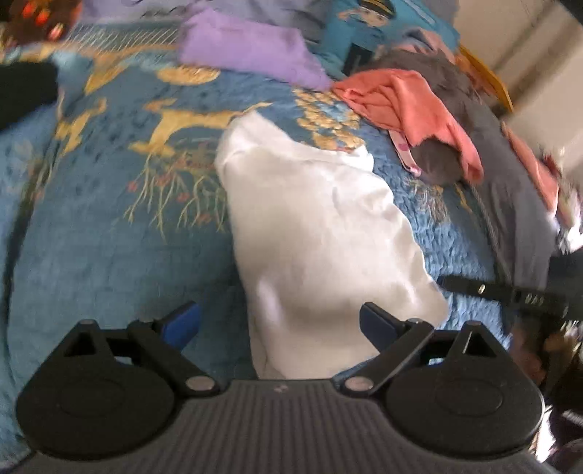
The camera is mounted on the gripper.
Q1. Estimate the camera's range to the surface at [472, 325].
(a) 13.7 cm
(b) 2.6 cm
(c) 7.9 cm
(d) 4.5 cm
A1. (c) 7.9 cm

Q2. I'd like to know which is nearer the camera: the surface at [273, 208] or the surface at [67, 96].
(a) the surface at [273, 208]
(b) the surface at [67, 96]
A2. (a) the surface at [273, 208]

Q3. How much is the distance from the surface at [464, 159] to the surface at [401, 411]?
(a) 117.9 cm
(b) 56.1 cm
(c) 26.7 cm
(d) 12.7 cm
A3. (b) 56.1 cm

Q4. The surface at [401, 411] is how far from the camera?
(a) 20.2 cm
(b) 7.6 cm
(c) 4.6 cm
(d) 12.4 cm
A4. (c) 4.6 cm

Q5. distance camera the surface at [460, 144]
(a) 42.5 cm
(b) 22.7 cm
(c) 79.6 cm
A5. (a) 42.5 cm

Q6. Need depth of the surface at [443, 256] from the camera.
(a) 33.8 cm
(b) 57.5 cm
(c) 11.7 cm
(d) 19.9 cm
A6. (a) 33.8 cm

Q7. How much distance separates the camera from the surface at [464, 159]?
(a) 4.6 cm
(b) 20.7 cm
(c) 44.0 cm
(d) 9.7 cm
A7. (c) 44.0 cm

